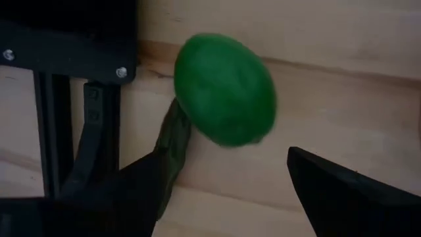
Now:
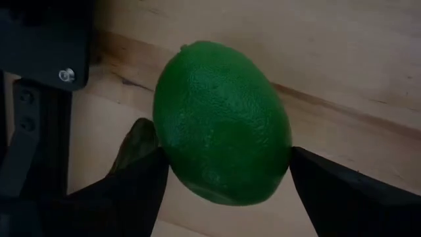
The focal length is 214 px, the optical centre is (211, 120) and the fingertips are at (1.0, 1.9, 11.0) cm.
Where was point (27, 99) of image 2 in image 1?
[94, 96]
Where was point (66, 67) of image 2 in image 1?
[120, 66]
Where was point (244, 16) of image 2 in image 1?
[244, 11]
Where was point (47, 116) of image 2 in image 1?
[107, 108]
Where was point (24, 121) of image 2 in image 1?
[91, 113]
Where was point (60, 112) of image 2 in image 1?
[114, 106]
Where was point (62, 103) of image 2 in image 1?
[115, 99]
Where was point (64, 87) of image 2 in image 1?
[119, 82]
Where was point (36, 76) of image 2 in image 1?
[100, 77]
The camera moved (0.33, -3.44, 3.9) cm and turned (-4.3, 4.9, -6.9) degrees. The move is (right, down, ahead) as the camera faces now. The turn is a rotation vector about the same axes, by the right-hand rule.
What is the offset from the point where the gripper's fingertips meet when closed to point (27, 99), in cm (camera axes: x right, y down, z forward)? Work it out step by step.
In image 1: (94, 96)
Lens distortion: small
With the camera's turn undone = (94, 96) rotated by (4.3, -4.9, 6.9) degrees = (72, 62)
Parallax in x = 72 − 27 = 45 px
Pixels from centre = 72 − 211 = -139 px
Depth = (focal length × move right − pixels from centre × move ahead) / parallax = (214 × 0.33 − (-139) × 3.9) / 45 = (70.62 − (-542.1)) / 45 = 612.72 / 45 = 13.6 cm
Right of the camera ≈ -11.9 cm
Down from the camera ≈ -1.3 cm
From the fingertips = (right, down, depth) − fingertips = (-11.9, -1.3, 13.6) − (1.0, 1.9, 11.0) = (-12.9, -3.2, 2.6) cm
Between the fingers? no
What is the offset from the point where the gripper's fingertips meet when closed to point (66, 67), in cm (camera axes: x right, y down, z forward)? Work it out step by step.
In image 1: (120, 66)
Lens distortion: small
With the camera's turn undone = (120, 66) rotated by (4.3, -4.9, 6.9) degrees = (104, 33)
Parallax in x = 104 − 66 = 38 px
Pixels from centre = 104 − 211 = -107 px
Depth = (focal length × move right − pixels from centre × move ahead) / parallax = (214 × 0.33 − (-107) × 3.9) / 38 = (70.62 − (-417.3)) / 38 = 487.92 / 38 = 12.8 cm
Right of the camera ≈ -8.9 cm
Down from the camera ≈ -3.2 cm
From the fingertips = (right, down, depth) − fingertips = (-8.9, -3.2, 12.8) − (1.0, 1.9, 11.0) = (-9.9, -5.1, 1.8) cm
Between the fingers? no
